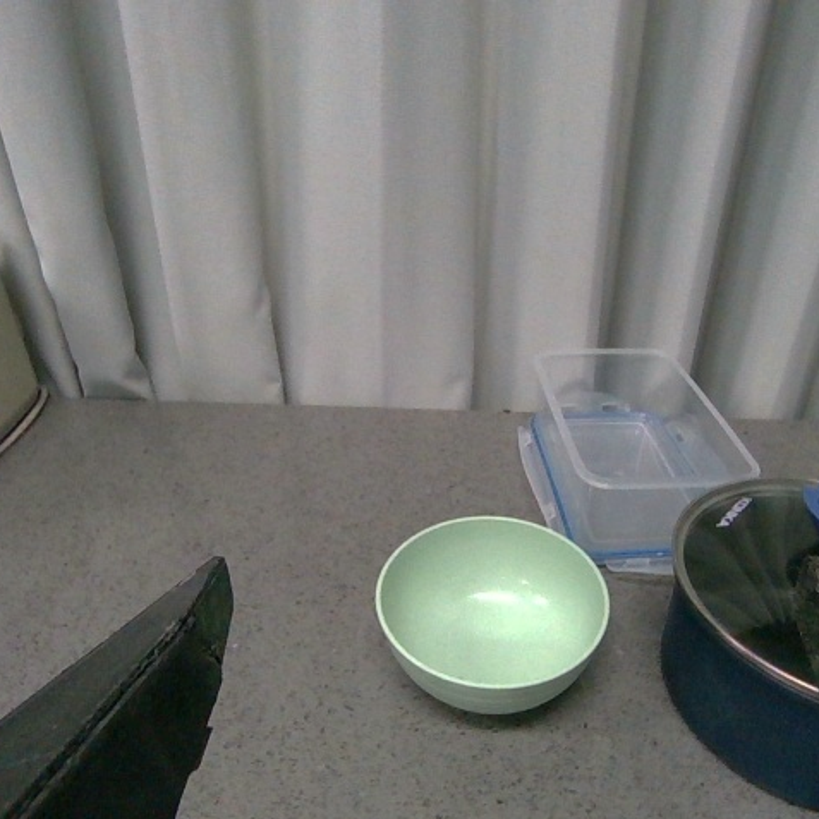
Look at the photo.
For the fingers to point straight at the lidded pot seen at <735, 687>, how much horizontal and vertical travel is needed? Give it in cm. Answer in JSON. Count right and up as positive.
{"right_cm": 13.7, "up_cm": -21.6}

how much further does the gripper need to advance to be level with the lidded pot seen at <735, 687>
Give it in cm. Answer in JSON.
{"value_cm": 15.1}

